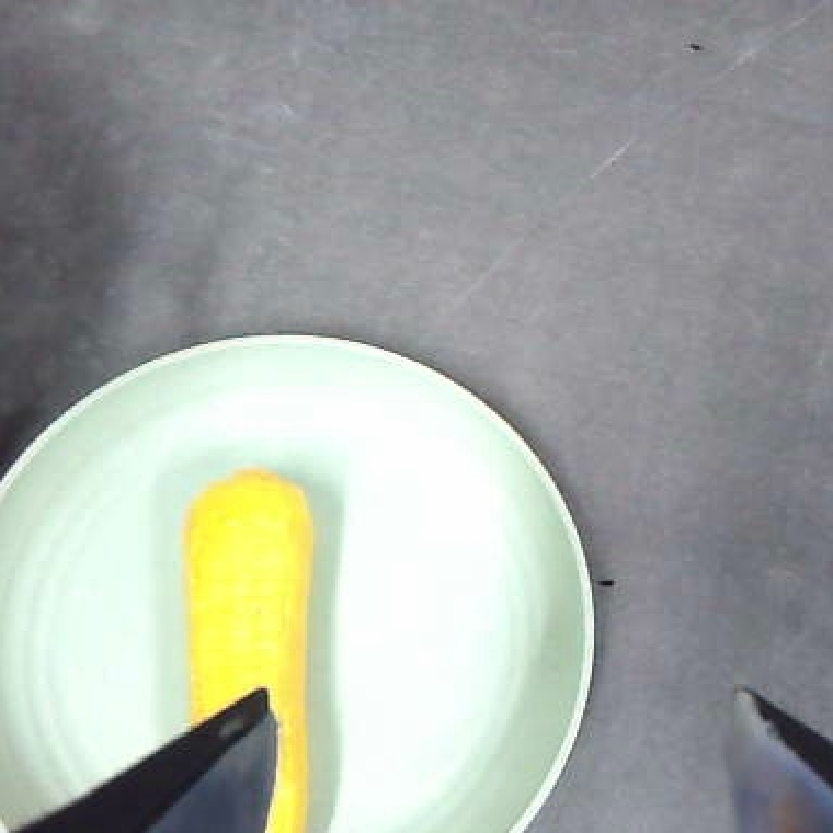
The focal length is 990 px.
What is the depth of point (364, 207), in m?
0.397
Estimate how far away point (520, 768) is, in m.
0.320
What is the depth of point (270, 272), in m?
0.383
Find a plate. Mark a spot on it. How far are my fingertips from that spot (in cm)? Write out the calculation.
Where the fingertips would meet: at (505, 713), depth ≈ 13.4 cm
Plate: at (489, 595), depth ≈ 34.7 cm
Forward = object depth − fingertip depth = 34.7 − 13.4 = 21.3 cm
Right of the fingertips ≈ -0.6 cm
Down from the fingertips ≈ 0.0 cm
Total distance = √(forward² + right² + down²) = √(21.3² + (-0.6)² + 0.0²) = 21.3 cm
